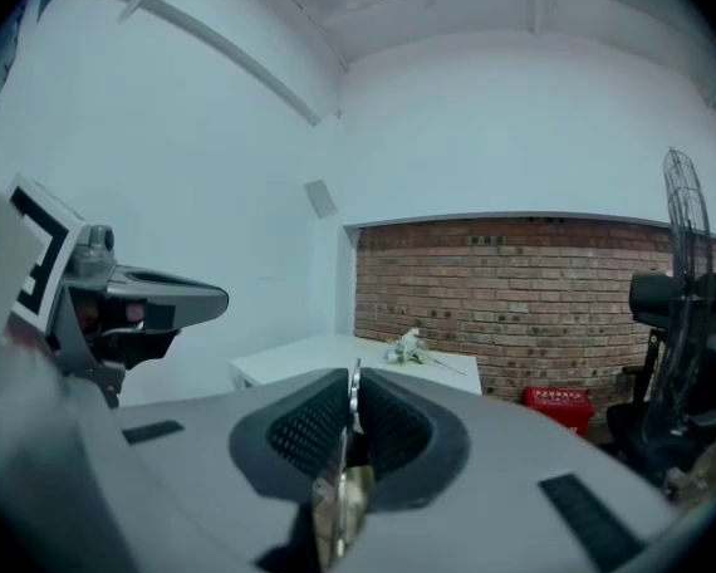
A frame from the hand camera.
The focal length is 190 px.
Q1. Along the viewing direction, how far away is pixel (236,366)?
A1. About 57.9 centimeters.

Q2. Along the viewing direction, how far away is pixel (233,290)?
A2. About 71.5 centimeters.

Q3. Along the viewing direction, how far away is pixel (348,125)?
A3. About 111.3 centimeters.

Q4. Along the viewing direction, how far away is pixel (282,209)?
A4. About 91.4 centimeters.

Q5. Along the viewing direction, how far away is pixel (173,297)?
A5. About 10.1 centimeters.

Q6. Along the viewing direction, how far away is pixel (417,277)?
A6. About 109.4 centimeters.

